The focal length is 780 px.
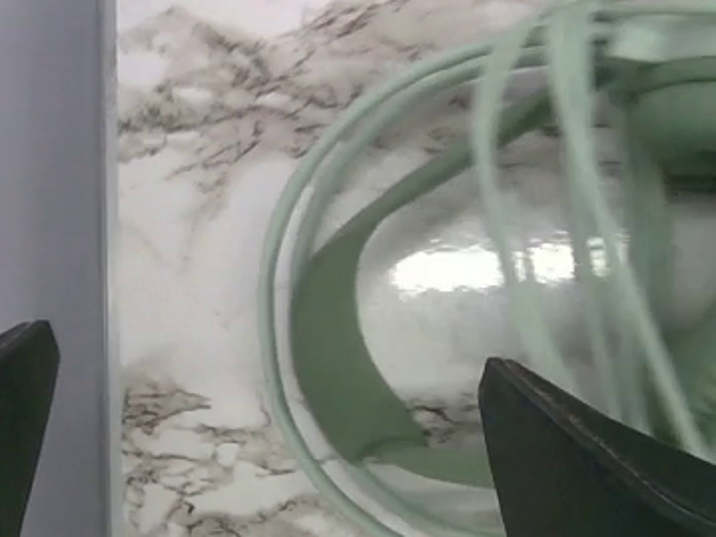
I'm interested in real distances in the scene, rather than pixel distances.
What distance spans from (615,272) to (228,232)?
0.161m

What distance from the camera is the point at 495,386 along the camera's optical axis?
0.478ft

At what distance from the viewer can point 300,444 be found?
0.986 feet

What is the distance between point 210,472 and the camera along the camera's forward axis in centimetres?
30.9

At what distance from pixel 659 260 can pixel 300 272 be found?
126mm

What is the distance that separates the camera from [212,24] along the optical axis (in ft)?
1.050

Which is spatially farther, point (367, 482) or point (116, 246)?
point (116, 246)

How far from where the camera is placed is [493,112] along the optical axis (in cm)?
22.2

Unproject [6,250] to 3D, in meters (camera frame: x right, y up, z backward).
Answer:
(-0.138, 0.007, -0.295)

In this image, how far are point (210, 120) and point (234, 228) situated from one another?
46mm

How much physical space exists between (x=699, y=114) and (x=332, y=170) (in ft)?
0.463

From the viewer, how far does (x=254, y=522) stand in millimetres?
303

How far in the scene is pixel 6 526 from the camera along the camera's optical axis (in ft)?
0.443

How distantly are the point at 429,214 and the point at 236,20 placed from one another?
0.114m

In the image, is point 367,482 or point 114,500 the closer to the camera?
point 367,482

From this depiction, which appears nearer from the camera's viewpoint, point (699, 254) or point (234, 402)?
point (699, 254)

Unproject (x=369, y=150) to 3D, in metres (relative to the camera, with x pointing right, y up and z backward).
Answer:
(0.004, 0.045, -0.301)

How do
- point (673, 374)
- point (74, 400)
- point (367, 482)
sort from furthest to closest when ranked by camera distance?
1. point (74, 400)
2. point (367, 482)
3. point (673, 374)

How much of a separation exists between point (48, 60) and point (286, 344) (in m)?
0.159

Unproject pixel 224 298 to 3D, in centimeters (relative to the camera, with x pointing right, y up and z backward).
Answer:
(-5.4, -1.2, -31.2)

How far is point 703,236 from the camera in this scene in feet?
0.888

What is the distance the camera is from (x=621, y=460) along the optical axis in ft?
0.323

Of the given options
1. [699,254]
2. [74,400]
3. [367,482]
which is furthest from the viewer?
[74,400]
